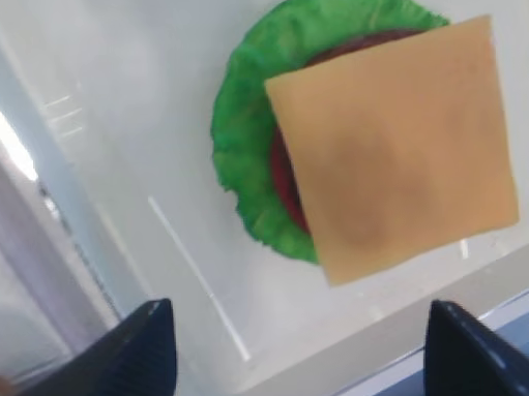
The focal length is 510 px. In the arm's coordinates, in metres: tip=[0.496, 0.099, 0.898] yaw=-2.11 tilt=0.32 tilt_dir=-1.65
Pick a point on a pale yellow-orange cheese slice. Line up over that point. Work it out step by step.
Pale yellow-orange cheese slice: at (394, 127)
Spot straight below the gripper: (225, 210)
Offset right in the picture ≈ 0.054 m
Offset up in the picture ≈ 0.040 m
Picture right, in the arm's axes = (cos(yaw), sin(yaw)) = (cos(-2.11), sin(-2.11)) = (-0.513, -0.858)
Picture up, in the arm's axes = (-sin(yaw), cos(yaw)) = (0.858, -0.513)
Move = offset right * picture right + offset up * picture up = 0.054 * (-0.513, -0.858) + 0.040 * (0.858, -0.513) = (0.007, -0.067) m
Goal = tip + move = (0.496, 0.099) + (0.007, -0.067) = (0.503, 0.032) m
Distance to move = sqrt(0.007^2 + (-0.067)^2) = 0.067 m
Lined up to begin with (within 0.02 m)? 0.067 >= 0.02, so no
